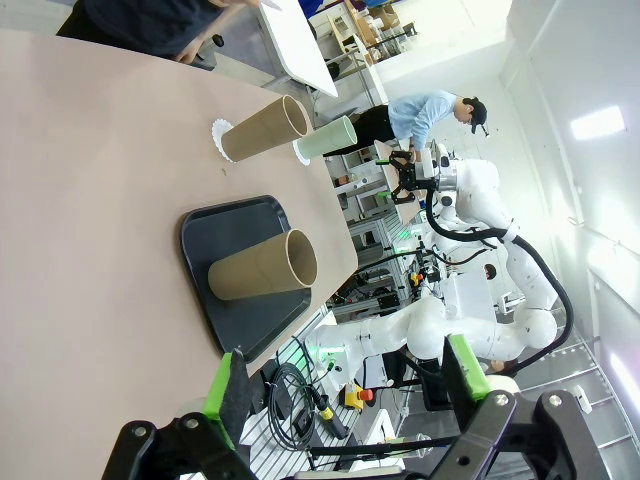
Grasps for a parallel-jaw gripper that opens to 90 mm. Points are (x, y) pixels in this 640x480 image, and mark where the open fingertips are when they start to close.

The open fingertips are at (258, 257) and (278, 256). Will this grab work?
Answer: Yes

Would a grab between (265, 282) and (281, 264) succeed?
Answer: Yes

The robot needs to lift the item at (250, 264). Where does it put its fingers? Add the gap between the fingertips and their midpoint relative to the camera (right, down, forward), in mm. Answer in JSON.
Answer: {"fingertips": [[266, 234], [284, 296]], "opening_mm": 90, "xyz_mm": [-63, 30, 503]}

